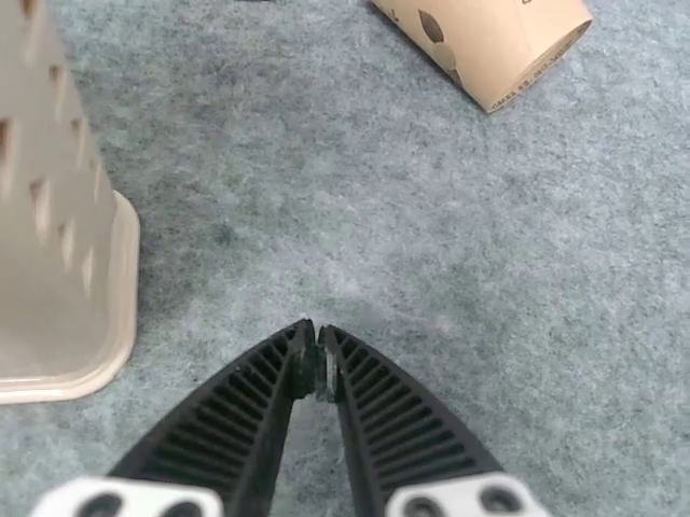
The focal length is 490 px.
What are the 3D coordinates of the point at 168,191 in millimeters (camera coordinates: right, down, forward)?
(-63, -23, 181)

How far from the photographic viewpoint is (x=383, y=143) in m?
0.209

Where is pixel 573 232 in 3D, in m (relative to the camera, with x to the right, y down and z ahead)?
(0.100, -0.009, 0.211)

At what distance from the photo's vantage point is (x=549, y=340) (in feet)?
0.618

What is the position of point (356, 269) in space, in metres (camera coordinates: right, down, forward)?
(0.006, 0.007, 0.183)

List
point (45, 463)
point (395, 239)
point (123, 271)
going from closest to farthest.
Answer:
point (45, 463) → point (123, 271) → point (395, 239)

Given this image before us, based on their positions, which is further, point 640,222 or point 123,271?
point 640,222

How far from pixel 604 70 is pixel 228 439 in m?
0.267

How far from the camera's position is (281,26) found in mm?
224

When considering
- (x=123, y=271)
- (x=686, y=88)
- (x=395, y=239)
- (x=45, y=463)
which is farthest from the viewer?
(x=686, y=88)

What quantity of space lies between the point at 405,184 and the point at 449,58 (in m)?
0.058

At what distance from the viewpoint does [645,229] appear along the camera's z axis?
0.220 m

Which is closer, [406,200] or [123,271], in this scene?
[123,271]

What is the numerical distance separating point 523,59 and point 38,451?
210mm

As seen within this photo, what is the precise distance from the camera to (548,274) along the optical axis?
0.200m

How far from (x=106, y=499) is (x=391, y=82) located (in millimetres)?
198

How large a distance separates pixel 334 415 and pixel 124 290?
0.080 m

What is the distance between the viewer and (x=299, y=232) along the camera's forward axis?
0.605 feet

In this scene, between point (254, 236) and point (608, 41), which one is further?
point (608, 41)

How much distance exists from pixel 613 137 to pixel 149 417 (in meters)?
0.237

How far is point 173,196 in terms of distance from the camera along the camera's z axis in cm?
18.0

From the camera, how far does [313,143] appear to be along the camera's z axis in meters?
0.201

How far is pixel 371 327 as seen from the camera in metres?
0.175
